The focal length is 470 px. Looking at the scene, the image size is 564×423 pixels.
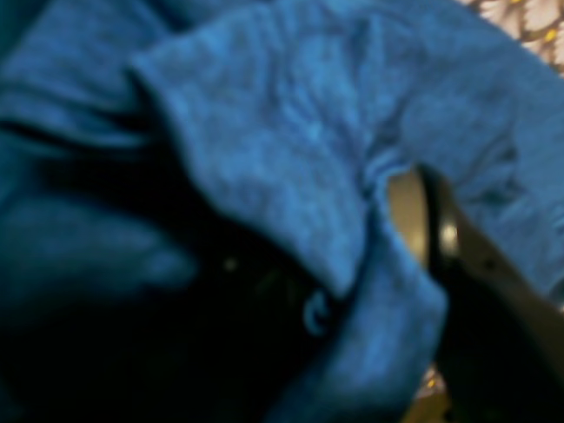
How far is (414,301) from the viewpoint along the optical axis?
8.4 centimetres

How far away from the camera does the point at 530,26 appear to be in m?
0.171

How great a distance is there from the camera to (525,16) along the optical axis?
167 millimetres

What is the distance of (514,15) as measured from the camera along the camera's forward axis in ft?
0.539

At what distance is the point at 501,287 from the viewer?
0.077 metres
